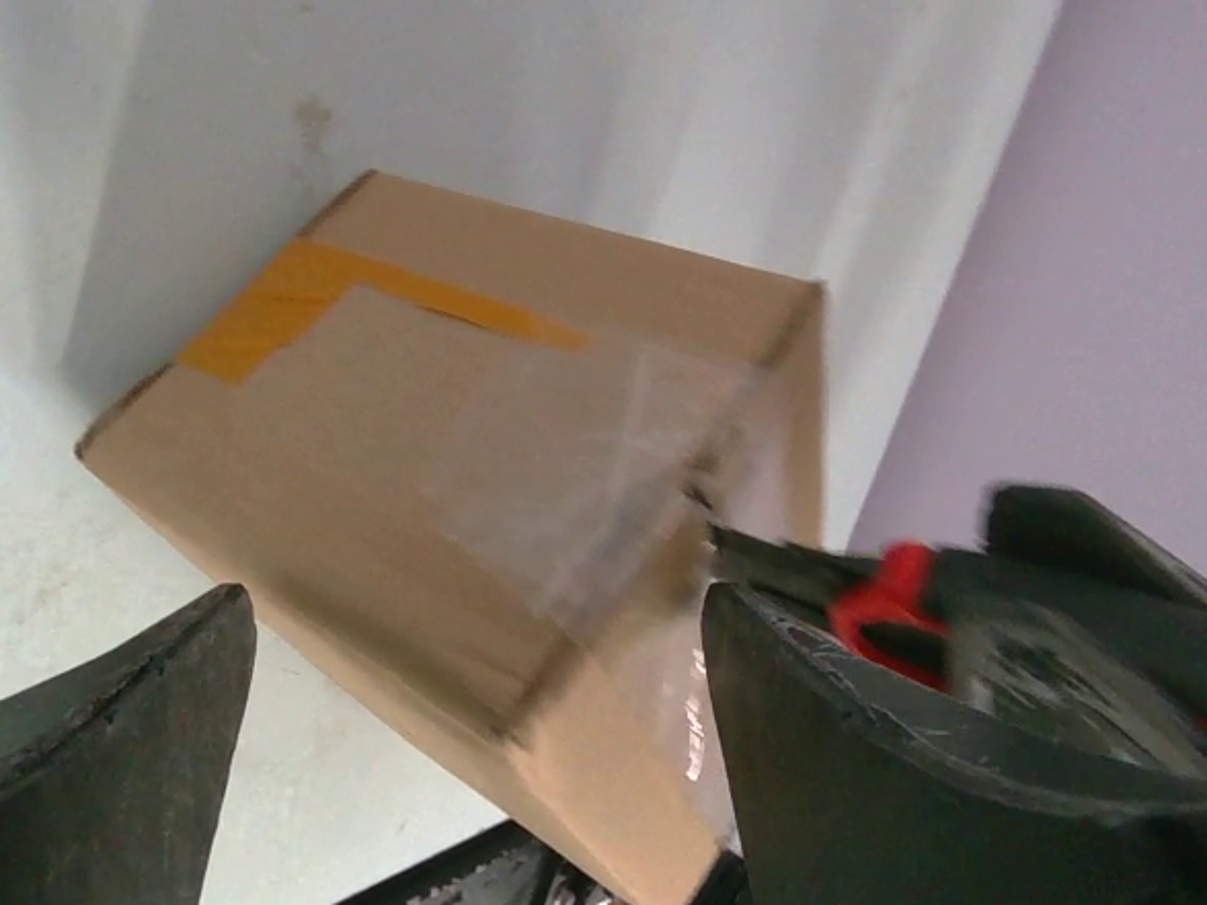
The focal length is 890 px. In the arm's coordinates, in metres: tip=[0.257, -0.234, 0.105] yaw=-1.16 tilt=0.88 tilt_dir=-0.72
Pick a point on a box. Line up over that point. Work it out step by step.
Box: pixel (444, 442)
Going straight down, the gripper lands at: (476, 599)
Offset right in the image ~ 0.013 m, ignoring height (the point only appears left of the landing spot because of the viewpoint)
Offset up in the image ~ 0.018 m
Image right, in the arm's axes = (cos(yaw), sin(yaw)) = (cos(-1.16), sin(-1.16)) = (0.399, -0.917)
Image up, in the arm's axes = (-sin(yaw), cos(yaw)) = (0.917, 0.399)
Move = offset right * image right + offset up * image up = 0.013 * (0.399, -0.917) + 0.018 * (0.917, 0.399) = (0.022, -0.005) m
Goal = tip + move = (0.257, -0.234) + (0.022, -0.005) = (0.279, -0.239) m
Length of the move = sqrt(0.022**2 + (-0.005)**2) = 0.023 m
Already lined up (within 0.02 m)? 0.023 >= 0.02, so no
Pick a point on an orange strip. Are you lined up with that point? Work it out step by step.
Orange strip: pixel (313, 271)
Going straight down, the gripper lands at: (476, 599)
Offset right in the image ~ 0.033 m, ignoring height (the point only appears left of the landing spot because of the viewpoint)
Offset up in the image ~ 0.033 m
Image right, in the arm's axes = (cos(yaw), sin(yaw)) = (cos(-1.16), sin(-1.16)) = (0.399, -0.917)
Image up, in the arm's axes = (-sin(yaw), cos(yaw)) = (0.917, 0.399)
Move = offset right * image right + offset up * image up = 0.033 * (0.399, -0.917) + 0.033 * (0.917, 0.399) = (0.043, -0.017) m
Goal = tip + move = (0.257, -0.234) + (0.043, -0.017) = (0.300, -0.251) m
Length of the move = sqrt(0.043**2 + (-0.017)**2) = 0.046 m
Lined up (within 0.02 m)? 0.046 >= 0.02, so no
